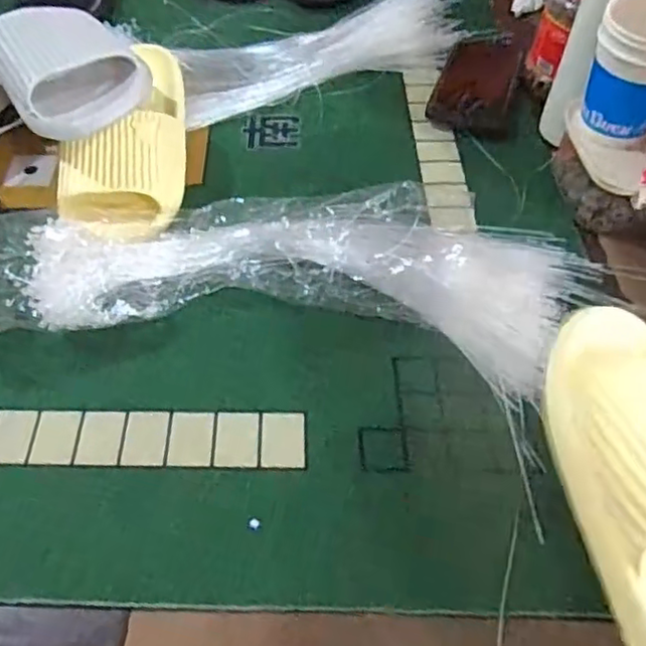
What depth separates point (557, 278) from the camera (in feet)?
1.700

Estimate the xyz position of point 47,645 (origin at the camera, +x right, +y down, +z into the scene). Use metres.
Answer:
(-0.156, 0.182, 0.375)

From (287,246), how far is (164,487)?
0.660 feet

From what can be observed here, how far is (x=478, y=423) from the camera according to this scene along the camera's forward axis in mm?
457

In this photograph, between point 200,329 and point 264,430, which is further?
point 200,329

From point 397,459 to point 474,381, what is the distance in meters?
0.080

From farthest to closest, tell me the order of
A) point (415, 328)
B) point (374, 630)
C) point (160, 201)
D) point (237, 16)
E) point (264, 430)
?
point (237, 16) → point (160, 201) → point (415, 328) → point (264, 430) → point (374, 630)

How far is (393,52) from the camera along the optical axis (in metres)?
0.727

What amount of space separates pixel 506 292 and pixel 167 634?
0.325 m

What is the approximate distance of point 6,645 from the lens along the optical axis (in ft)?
1.235

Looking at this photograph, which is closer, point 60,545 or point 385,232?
point 60,545

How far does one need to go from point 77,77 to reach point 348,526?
421mm

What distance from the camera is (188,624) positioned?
0.384m

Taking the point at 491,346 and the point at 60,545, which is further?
the point at 491,346

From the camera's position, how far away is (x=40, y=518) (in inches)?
16.32

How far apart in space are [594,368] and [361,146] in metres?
0.361

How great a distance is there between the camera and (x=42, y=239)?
467mm

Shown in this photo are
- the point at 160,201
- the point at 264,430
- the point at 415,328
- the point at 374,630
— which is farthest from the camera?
the point at 160,201

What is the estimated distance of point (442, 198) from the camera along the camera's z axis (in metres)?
0.602

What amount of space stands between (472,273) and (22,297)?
1.108ft

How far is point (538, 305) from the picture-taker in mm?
493

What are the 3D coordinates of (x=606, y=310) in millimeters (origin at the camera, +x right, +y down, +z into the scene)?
(161, -8, 390)

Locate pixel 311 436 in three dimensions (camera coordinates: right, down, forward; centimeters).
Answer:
(-0.8, 7.6, 45.1)
